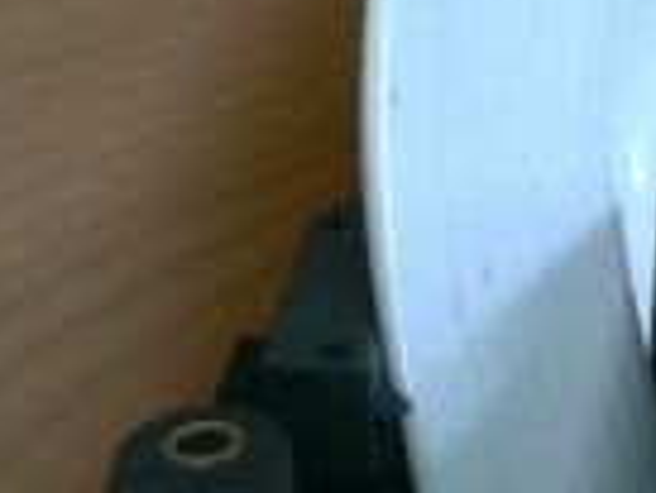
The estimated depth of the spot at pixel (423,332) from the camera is 7.9cm.
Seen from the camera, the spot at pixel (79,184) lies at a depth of 10.5cm.
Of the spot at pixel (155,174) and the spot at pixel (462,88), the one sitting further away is the spot at pixel (155,174).
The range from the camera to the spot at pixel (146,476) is 6.8cm.
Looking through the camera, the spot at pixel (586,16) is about 9.8cm away.
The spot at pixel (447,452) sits 7.5cm from the camera.
